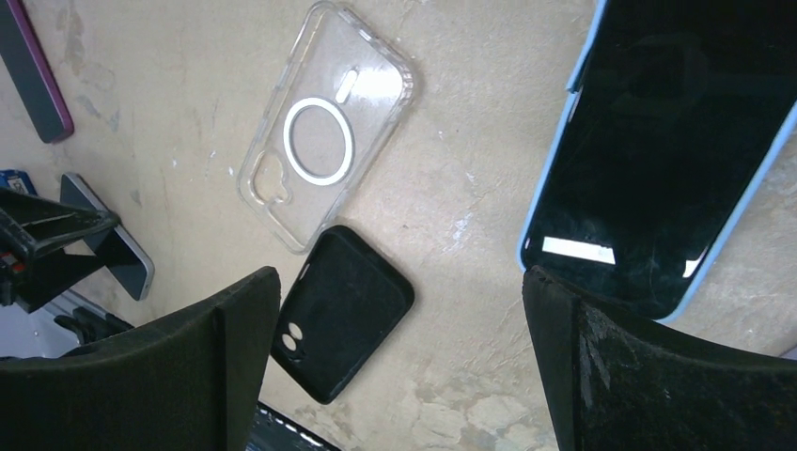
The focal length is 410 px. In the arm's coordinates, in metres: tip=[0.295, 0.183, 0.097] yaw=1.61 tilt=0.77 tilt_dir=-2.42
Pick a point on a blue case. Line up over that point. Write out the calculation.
Blue case: pixel (748, 192)
Where the gripper would land: (485, 216)
Error right in the image ≈ 0.105 m
Error up in the image ≈ 0.028 m
Image right, in the arm's axes = (cos(yaw), sin(yaw)) = (cos(1.61), sin(1.61)) = (-0.039, 0.999)
Image up, in the arm's axes = (-sin(yaw), cos(yaw)) = (-0.999, -0.039)
Move = error right * image right + error up * image up = 0.105 * (-0.039, 0.999) + 0.028 * (-0.999, -0.039) = (-0.032, 0.104) m
Target = tip + move = (0.295, 0.183) + (-0.032, 0.104) = (0.263, 0.287) m
Length of the move = sqrt((-0.032)^2 + 0.104^2) = 0.109 m
Lined up before the move (within 0.02 m)? 0.109 >= 0.02, so no
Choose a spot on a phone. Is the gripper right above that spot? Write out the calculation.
Phone: pixel (115, 246)
Where the gripper would land: (485, 216)
Error right in the image ≈ -0.398 m
Error up in the image ≈ -0.089 m
Image right, in the arm's axes = (cos(yaw), sin(yaw)) = (cos(1.61), sin(1.61)) = (-0.039, 0.999)
Image up, in the arm's axes = (-sin(yaw), cos(yaw)) = (-0.999, -0.039)
Move = error right * image right + error up * image up = -0.398 * (-0.039, 0.999) + (-0.089) * (-0.999, -0.039) = (0.104, -0.394) m
Target = tip + move = (0.295, 0.183) + (0.104, -0.394) = (0.399, -0.211) m
Length of the move = sqrt(0.104^2 + (-0.394)^2) = 0.407 m
Lined up (within 0.02 m)? 0.407 >= 0.02, so no
